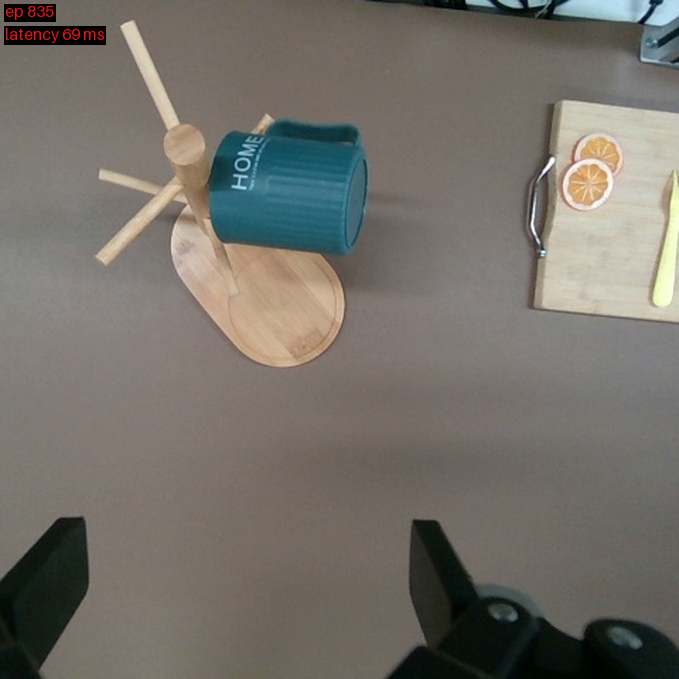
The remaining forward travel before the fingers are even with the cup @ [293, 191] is 19 cm.
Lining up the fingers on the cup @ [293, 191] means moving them 2 cm to the right and 14 cm up.
